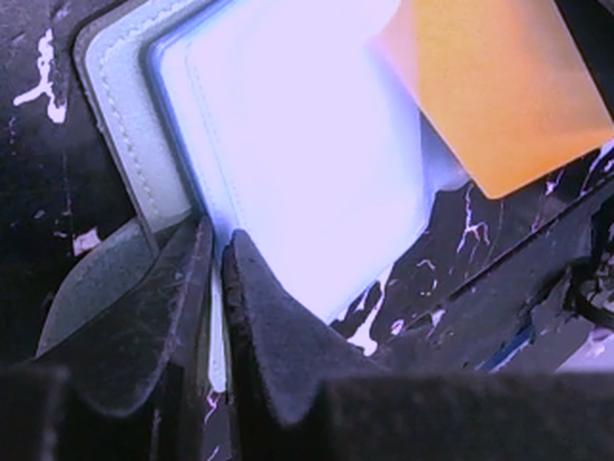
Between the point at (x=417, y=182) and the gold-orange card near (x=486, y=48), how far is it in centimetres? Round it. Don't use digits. four centimetres
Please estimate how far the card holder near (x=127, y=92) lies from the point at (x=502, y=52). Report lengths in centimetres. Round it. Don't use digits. nine centimetres
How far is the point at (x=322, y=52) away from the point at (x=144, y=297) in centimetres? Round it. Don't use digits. seven centimetres
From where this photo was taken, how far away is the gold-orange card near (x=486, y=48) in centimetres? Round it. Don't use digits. sixteen centimetres
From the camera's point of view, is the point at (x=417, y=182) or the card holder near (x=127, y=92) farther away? the point at (x=417, y=182)
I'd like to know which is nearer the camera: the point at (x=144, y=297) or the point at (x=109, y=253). the point at (x=144, y=297)
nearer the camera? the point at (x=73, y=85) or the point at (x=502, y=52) the point at (x=73, y=85)
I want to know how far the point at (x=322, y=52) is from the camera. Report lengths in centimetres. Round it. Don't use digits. fourteen centimetres
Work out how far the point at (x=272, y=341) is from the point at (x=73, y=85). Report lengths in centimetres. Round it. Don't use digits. five centimetres
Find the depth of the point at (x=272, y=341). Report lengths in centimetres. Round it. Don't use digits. nine centimetres
